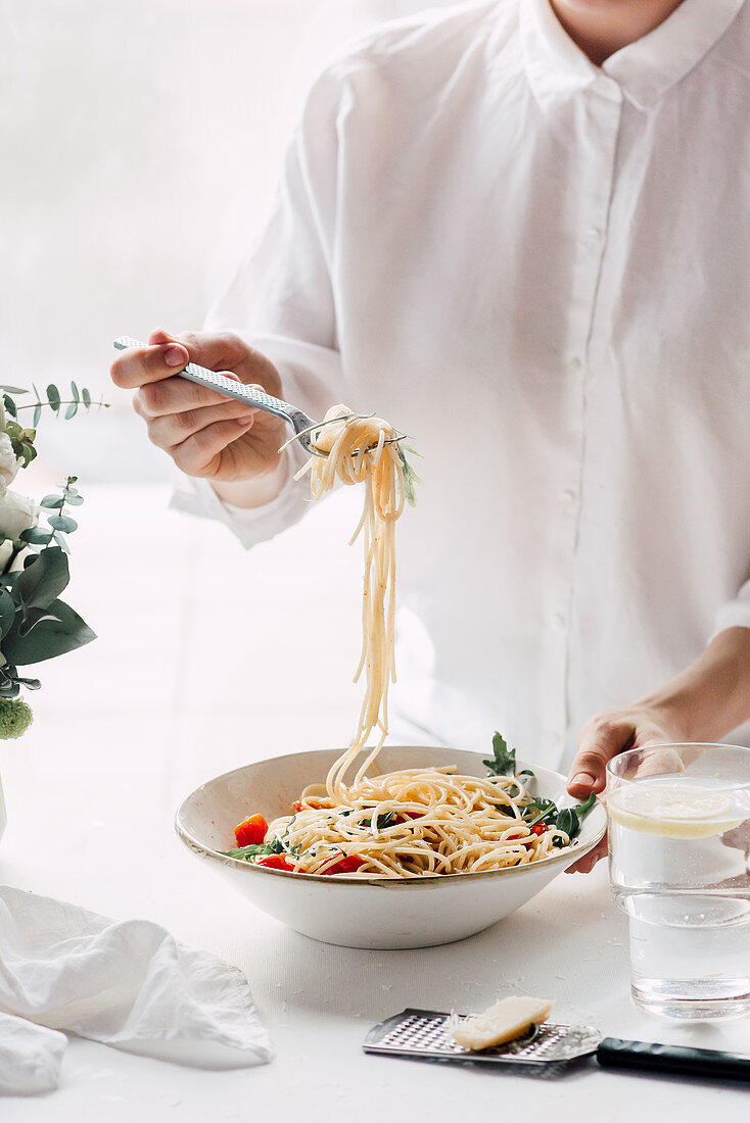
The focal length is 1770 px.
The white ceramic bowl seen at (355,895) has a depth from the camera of 98.2 cm.
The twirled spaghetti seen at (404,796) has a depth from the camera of 114.0 cm.
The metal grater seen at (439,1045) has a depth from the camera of 91.8 cm.
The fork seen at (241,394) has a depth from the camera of 112.1 cm.
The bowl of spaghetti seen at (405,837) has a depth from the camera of 106.7 cm.
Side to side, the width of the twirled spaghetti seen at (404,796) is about 17.8 cm.
